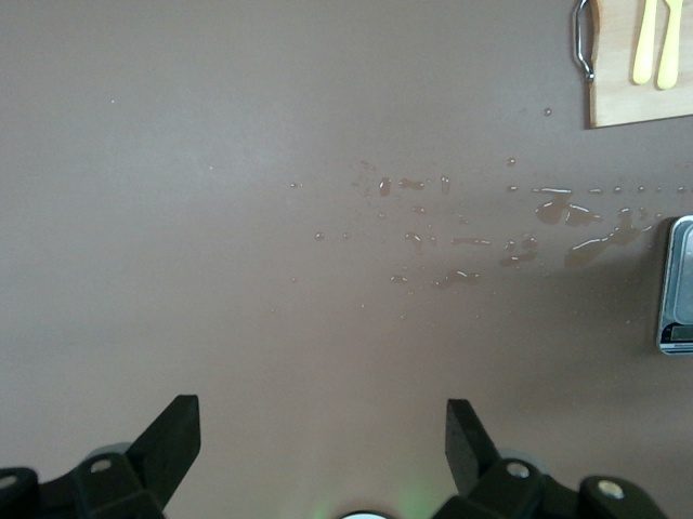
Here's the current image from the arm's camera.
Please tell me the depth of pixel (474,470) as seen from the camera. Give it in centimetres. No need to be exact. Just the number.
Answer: 12
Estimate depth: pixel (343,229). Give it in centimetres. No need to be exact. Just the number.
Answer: 60
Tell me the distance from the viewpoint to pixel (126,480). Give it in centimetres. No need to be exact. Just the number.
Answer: 10
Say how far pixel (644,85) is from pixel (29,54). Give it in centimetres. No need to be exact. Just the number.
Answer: 80
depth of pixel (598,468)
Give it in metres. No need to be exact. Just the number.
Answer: 0.67
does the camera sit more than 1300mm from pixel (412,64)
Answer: No.
